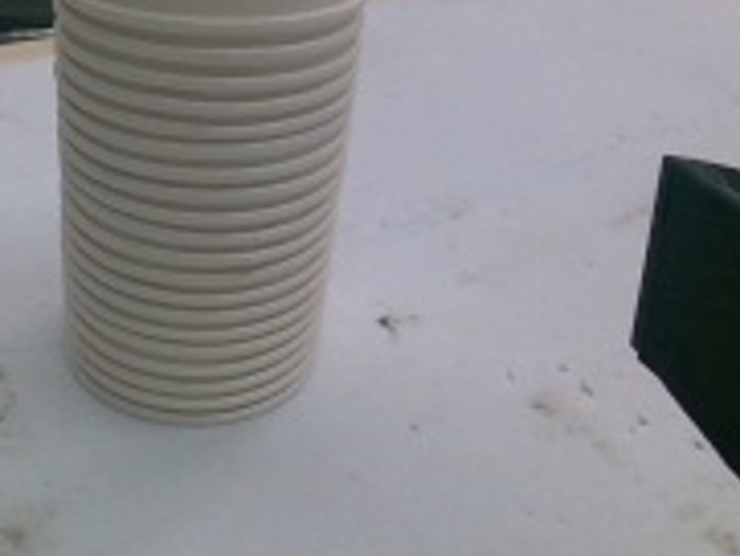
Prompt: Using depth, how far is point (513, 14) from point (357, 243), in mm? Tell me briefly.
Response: Between point (513, 14) and point (357, 243), the distance is 297 millimeters.

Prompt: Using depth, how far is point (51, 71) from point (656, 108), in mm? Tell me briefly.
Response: Between point (51, 71) and point (656, 108), the distance is 291 millimeters.

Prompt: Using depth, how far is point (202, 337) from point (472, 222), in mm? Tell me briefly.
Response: Between point (202, 337) and point (472, 222), the distance is 147 millimeters.

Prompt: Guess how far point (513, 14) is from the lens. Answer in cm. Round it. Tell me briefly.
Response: The camera sees point (513, 14) at a depth of 55 centimeters.

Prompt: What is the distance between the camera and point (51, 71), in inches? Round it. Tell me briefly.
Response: The depth of point (51, 71) is 16 inches.

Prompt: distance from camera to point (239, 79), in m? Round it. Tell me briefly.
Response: Point (239, 79) lies at roughly 0.18 meters from the camera.

